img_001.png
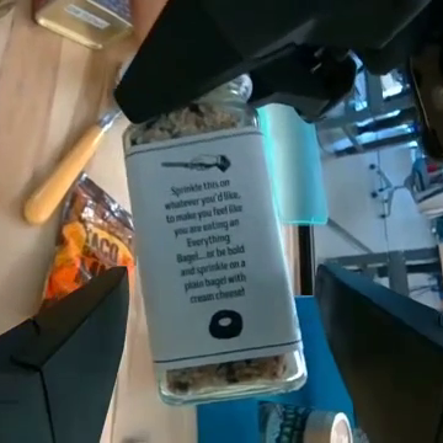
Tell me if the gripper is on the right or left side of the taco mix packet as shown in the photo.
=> Right
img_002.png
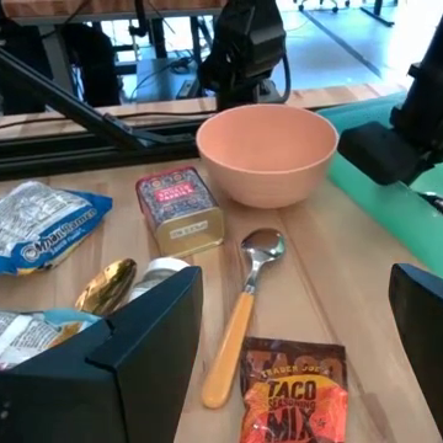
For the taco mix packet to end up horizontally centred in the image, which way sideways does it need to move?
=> Left
